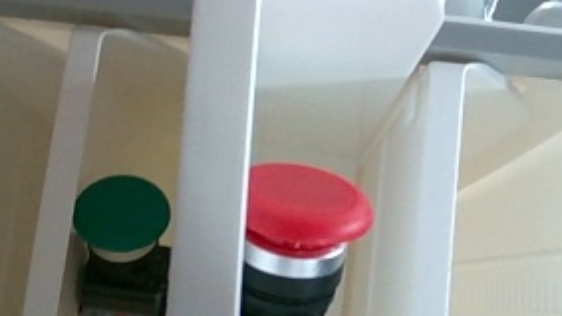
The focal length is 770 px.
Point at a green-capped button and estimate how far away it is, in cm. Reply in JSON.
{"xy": [120, 211], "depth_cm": 30.6}
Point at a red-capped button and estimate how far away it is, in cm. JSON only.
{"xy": [304, 211], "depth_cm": 17.8}
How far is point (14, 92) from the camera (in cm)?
39.3
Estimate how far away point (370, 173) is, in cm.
30.1
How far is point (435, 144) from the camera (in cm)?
26.6
